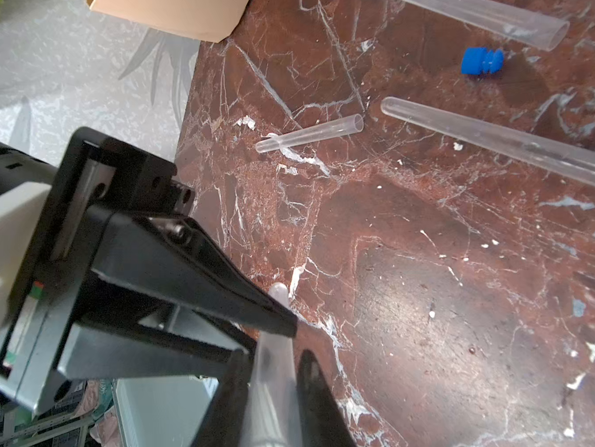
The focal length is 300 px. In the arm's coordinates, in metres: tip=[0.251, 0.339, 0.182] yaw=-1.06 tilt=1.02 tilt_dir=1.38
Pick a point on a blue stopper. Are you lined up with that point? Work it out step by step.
Blue stopper: pixel (481, 60)
Spot straight below the gripper: (470, 294)
Offset right in the picture: about 0.020 m
Offset up in the picture: about 0.141 m
Picture right, in the arm's axes = (cos(yaw), sin(yaw)) = (cos(-1.06), sin(-1.06)) = (0.489, -0.872)
Picture up, in the arm's axes = (-sin(yaw), cos(yaw)) = (0.872, 0.489)
Move = offset right * picture right + offset up * picture up = 0.020 * (0.489, -0.872) + 0.141 * (0.872, 0.489) = (0.133, 0.052) m
Target = tip + move = (0.251, 0.339) + (0.133, 0.052) = (0.384, 0.391) m
Distance to move = sqrt(0.133^2 + 0.052^2) = 0.143 m
Lined up (within 0.02 m)? 0.143 >= 0.02, so no
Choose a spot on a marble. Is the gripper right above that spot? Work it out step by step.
Marble: pixel (499, 304)
Spot straight below the gripper: (470, 294)
Offset right in the picture: about 0.015 m
Offset up in the picture: about -0.004 m
Picture right, in the arm's axes = (cos(yaw), sin(yaw)) = (cos(-1.06), sin(-1.06)) = (0.489, -0.872)
Picture up, in the arm's axes = (-sin(yaw), cos(yaw)) = (0.872, 0.489)
Move = offset right * picture right + offset up * picture up = 0.015 * (0.489, -0.872) + (-0.004) * (0.872, 0.489) = (0.004, -0.015) m
Target = tip + move = (0.251, 0.339) + (0.004, -0.015) = (0.255, 0.324) m
Distance to move = sqrt(0.004^2 + (-0.015)^2) = 0.016 m
Lined up (within 0.02 m)? 0.016 < 0.02, so yes
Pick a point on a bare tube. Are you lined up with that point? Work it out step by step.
Bare tube: pixel (534, 29)
Spot straight below the gripper: (470, 294)
Offset right in the picture: about 0.044 m
Offset up in the picture: about 0.153 m
Picture right, in the arm's axes = (cos(yaw), sin(yaw)) = (cos(-1.06), sin(-1.06)) = (0.489, -0.872)
Picture up, in the arm's axes = (-sin(yaw), cos(yaw)) = (0.872, 0.489)
Move = offset right * picture right + offset up * picture up = 0.044 * (0.489, -0.872) + 0.153 * (0.872, 0.489) = (0.155, 0.036) m
Target = tip + move = (0.251, 0.339) + (0.155, 0.036) = (0.406, 0.375) m
Distance to move = sqrt(0.155^2 + 0.036^2) = 0.159 m
Lined up (within 0.02 m)? 0.159 >= 0.02, so no
